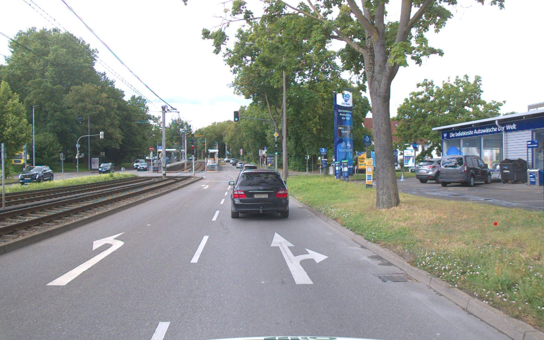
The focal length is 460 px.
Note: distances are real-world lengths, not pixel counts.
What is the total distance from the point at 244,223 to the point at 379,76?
18.0 ft

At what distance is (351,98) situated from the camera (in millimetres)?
41312

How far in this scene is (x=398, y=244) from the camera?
27.2ft

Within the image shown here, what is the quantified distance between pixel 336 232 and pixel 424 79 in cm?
4244

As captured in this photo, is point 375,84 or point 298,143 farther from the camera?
point 298,143

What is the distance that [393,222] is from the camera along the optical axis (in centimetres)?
1045

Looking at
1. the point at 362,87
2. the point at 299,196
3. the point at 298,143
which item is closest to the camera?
the point at 362,87

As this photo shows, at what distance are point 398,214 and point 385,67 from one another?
3915mm

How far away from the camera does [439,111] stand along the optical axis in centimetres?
4536

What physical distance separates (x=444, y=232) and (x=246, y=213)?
6.81 metres

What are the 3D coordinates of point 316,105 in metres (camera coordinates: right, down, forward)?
(3.90, -5.83, 45.17)

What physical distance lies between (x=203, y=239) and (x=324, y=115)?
36.8 metres

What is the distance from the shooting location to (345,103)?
40.6 meters

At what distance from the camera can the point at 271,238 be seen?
10240mm

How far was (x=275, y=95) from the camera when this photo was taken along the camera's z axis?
44.2 m

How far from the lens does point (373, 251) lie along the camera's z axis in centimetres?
862

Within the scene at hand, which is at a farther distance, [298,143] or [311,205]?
[298,143]

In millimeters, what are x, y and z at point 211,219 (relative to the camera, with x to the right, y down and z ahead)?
(-1939, 1484, 13573)

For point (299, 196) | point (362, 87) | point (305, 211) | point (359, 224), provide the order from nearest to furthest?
point (359, 224), point (305, 211), point (362, 87), point (299, 196)

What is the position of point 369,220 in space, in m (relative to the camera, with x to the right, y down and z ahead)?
(2.28, 1.24, 11.25)

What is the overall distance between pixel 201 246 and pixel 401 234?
396 centimetres

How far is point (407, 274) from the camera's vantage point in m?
6.79

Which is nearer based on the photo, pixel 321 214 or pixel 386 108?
pixel 386 108
